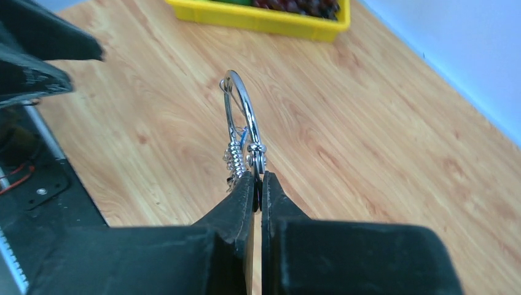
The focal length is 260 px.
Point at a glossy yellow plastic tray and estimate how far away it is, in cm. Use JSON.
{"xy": [203, 11], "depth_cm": 52.4}
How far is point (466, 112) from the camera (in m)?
0.557
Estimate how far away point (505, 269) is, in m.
0.450
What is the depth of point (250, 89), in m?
0.519
